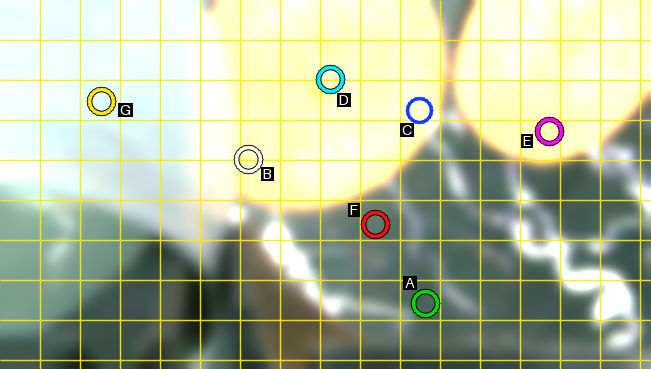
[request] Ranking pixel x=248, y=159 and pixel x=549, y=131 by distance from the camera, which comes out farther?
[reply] pixel x=549, y=131
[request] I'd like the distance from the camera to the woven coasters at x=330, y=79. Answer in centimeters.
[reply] 24.9
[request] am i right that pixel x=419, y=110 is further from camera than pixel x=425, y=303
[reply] Nope.
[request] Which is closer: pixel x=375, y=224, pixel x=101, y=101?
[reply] pixel x=101, y=101
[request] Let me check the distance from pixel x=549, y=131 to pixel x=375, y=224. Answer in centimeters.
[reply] 8.8
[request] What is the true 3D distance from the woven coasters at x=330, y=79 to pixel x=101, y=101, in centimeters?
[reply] 15.2
